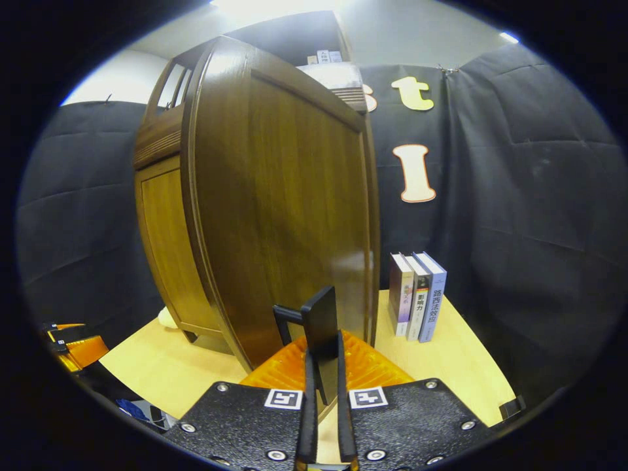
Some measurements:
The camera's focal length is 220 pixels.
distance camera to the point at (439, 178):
32 inches.
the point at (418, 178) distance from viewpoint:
33 inches.
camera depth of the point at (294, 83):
6 inches.
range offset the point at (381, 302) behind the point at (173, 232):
12 inches.
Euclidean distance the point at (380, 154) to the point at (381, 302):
29 inches.
